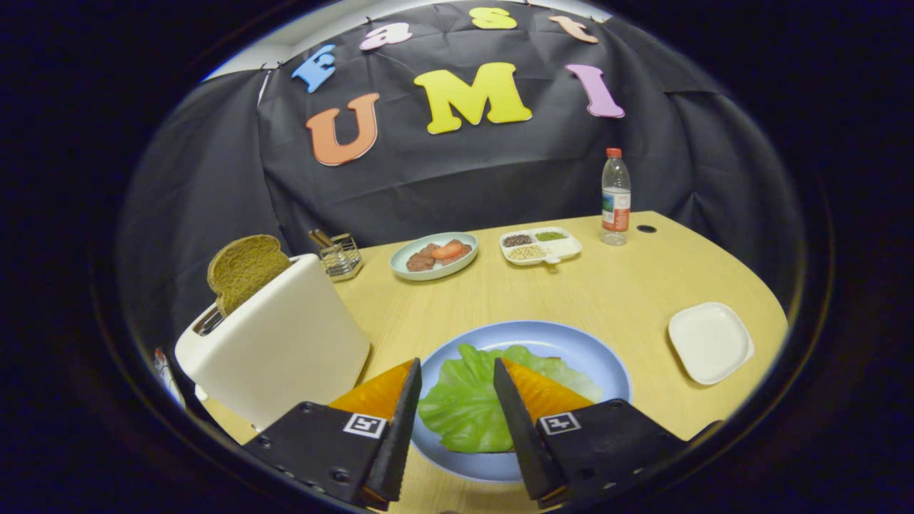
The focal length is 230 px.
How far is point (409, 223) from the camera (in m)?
0.801
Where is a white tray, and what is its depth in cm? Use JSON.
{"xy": [560, 248], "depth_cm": 43.9}
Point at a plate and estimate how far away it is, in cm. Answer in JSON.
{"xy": [443, 238], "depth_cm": 59.8}
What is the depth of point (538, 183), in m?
0.701
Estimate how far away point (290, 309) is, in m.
0.149
